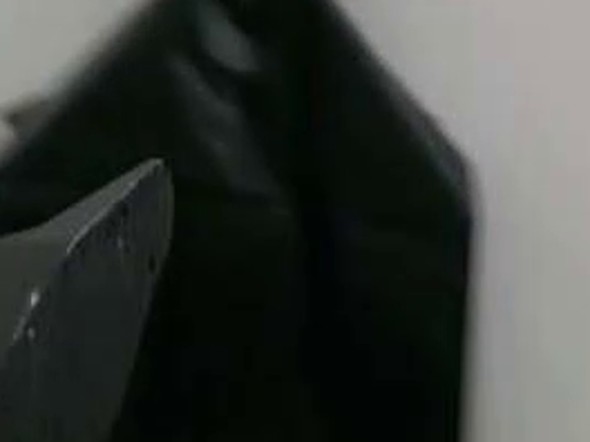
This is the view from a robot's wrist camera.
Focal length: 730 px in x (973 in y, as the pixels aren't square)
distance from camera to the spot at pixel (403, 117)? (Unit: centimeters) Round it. about 42cm
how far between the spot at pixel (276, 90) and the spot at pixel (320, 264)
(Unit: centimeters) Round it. about 8cm
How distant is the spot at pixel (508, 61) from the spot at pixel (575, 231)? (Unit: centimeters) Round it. about 9cm
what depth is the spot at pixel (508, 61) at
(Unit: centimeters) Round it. about 45cm
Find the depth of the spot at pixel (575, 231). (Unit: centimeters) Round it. about 45cm
